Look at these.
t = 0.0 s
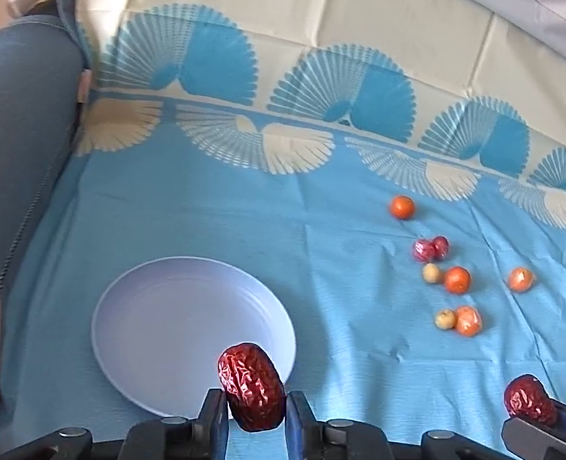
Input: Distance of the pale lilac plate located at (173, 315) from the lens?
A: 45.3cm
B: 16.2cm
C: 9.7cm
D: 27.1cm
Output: A
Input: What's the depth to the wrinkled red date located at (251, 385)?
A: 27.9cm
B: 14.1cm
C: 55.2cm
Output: B
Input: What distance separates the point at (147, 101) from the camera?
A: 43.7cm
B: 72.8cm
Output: B
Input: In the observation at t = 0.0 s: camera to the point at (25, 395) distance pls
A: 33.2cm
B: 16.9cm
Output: A
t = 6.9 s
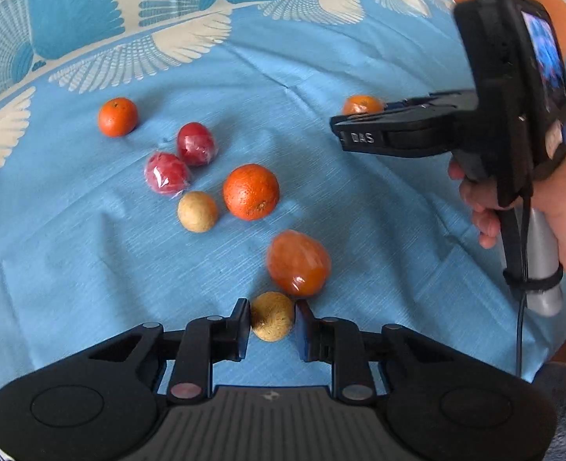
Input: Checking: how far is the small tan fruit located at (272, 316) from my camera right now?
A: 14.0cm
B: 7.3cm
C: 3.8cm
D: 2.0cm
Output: A
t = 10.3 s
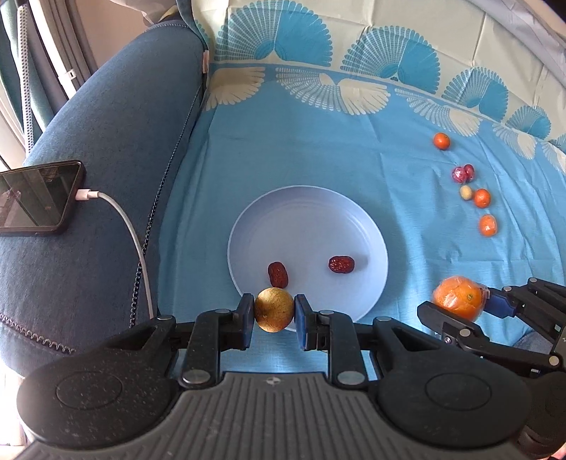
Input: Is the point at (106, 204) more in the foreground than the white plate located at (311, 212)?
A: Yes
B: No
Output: A
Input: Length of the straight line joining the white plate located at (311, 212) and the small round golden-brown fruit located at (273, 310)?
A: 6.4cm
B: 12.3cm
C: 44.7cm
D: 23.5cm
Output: D
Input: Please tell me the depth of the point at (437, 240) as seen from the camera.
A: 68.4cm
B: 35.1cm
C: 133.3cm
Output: B
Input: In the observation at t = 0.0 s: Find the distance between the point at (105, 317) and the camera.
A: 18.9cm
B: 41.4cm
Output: B
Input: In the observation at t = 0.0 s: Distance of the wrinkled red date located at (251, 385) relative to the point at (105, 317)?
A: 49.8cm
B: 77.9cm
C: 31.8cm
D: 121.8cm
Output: C
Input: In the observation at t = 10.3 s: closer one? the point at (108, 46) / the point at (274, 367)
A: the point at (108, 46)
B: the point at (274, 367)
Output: B
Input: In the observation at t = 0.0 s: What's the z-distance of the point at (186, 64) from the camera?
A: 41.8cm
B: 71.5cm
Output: B
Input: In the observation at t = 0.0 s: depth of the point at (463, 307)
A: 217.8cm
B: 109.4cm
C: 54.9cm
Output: C
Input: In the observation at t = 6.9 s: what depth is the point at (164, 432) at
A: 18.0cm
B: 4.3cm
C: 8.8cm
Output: B
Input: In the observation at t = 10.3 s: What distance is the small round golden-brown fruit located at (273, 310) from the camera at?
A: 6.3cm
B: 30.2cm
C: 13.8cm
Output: C
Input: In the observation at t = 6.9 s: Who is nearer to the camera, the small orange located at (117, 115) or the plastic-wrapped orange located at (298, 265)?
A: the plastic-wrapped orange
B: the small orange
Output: A
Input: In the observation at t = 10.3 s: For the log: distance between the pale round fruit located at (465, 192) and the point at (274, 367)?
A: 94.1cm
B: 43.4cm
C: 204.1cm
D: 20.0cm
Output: B
